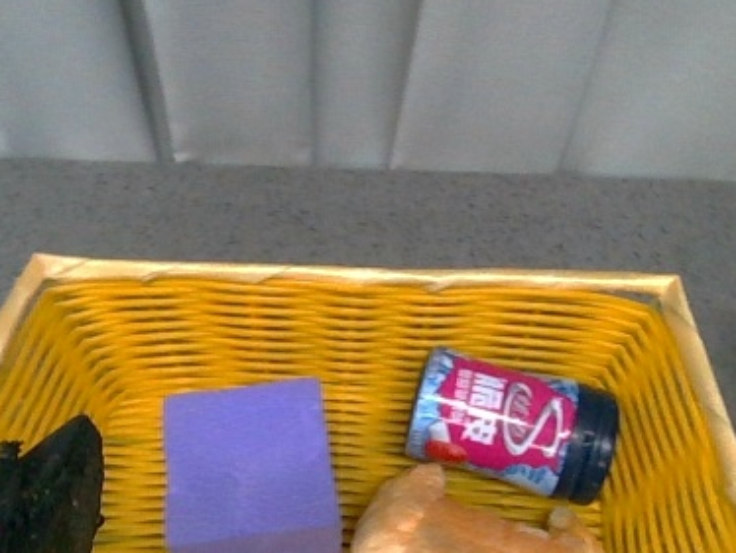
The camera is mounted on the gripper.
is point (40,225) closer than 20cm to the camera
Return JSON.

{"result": false}

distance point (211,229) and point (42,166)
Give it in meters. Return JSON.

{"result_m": 0.113}

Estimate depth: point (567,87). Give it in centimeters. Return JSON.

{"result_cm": 41.6}

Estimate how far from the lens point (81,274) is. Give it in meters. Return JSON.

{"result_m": 0.331}

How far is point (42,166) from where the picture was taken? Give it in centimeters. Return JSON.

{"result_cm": 45.1}

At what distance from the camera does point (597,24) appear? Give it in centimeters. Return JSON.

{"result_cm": 38.4}

